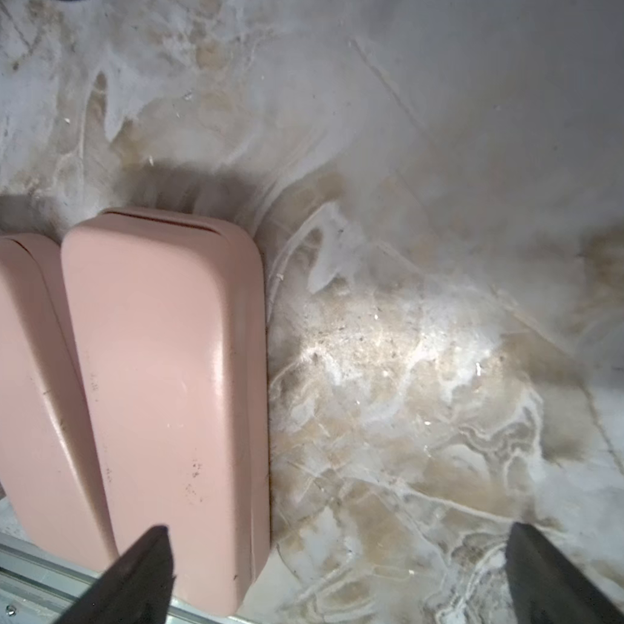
the pink case @ (163, 275) left-right relation to gripper: left
the pink case @ (163, 275) vertical misalignment, end effector frame: 42 mm up
end effector to the pink case @ (163, 275) axial: 54 mm
